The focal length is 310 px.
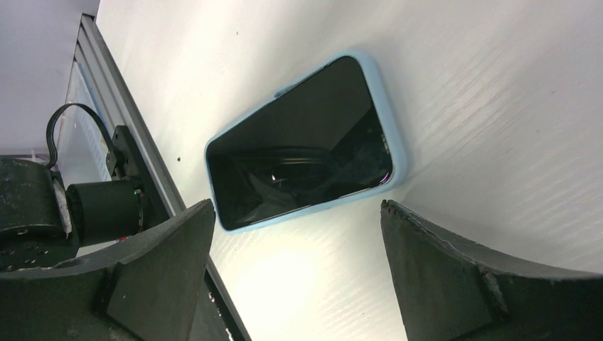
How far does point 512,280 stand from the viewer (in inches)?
2.27

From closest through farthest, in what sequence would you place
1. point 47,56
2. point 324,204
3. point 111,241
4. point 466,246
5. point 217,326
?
point 466,246, point 324,204, point 217,326, point 111,241, point 47,56

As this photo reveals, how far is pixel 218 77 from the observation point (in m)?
0.242

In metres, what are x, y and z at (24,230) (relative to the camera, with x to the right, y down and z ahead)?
(-0.206, 0.044, 0.228)

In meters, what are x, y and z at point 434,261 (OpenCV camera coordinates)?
(0.040, 0.027, 0.091)

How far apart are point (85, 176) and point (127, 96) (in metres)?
0.194

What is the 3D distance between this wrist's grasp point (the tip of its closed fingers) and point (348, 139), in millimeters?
44

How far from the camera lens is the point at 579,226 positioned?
0.365ft

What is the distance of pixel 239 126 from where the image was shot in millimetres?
215

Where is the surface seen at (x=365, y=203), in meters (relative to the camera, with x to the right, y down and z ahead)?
(0.036, 0.017, 0.166)

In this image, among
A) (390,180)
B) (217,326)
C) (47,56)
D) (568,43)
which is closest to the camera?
(568,43)

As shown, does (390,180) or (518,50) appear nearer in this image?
(518,50)

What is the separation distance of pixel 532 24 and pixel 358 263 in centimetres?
13.3

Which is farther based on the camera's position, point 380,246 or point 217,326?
point 217,326

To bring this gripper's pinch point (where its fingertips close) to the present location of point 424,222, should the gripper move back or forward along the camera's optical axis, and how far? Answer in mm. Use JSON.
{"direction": "back", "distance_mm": 40}

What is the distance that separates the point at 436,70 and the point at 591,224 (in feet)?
0.271

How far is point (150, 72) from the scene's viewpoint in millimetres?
316

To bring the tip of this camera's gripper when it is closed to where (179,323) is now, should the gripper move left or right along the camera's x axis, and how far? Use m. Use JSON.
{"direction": "left", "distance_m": 0.041}

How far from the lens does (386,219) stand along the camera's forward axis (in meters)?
0.141

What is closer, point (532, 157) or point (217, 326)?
point (532, 157)

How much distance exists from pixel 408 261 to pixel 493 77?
0.083m

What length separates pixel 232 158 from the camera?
22.2cm

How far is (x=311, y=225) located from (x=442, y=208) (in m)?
0.079

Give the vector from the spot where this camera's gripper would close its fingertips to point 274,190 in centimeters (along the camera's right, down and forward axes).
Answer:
(-1.5, -0.4, 4.9)

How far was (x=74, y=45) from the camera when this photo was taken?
469mm

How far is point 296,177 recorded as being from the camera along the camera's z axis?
186 mm

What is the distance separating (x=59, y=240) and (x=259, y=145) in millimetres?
192
